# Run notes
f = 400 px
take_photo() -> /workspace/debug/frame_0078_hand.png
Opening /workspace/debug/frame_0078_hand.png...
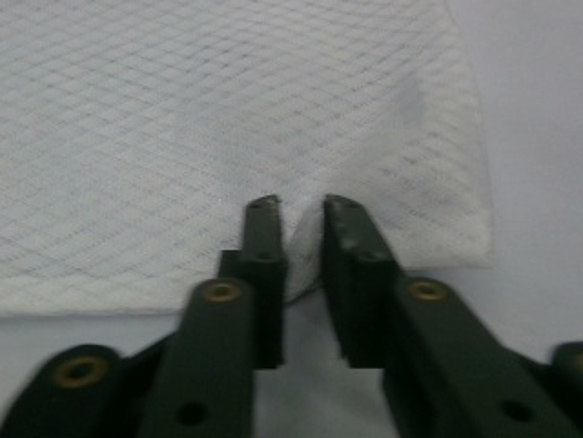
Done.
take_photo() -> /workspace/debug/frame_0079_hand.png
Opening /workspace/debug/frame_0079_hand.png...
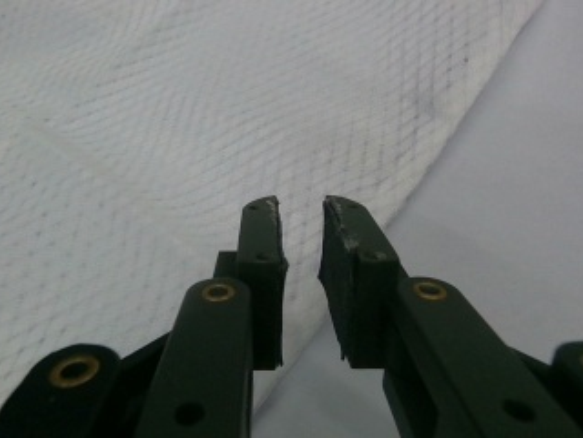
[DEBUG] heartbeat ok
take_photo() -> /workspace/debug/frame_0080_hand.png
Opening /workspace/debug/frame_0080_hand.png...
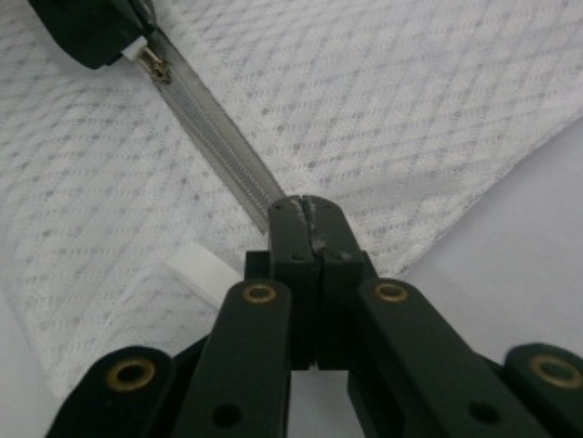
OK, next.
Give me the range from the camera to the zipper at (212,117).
approx. 4.9 in
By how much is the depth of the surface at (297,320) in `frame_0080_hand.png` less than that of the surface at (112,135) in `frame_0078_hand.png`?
2.2 in
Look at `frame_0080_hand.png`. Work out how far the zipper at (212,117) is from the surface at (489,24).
approx. 3.9 in
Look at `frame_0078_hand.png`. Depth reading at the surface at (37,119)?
approx. 5.2 in
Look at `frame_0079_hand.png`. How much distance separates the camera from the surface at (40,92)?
approx. 7.5 in
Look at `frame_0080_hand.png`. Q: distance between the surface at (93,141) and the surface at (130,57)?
approx. 1.2 in
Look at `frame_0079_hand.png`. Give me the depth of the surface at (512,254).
approx. 5.2 in
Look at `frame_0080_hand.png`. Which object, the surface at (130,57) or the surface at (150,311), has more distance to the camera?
the surface at (130,57)
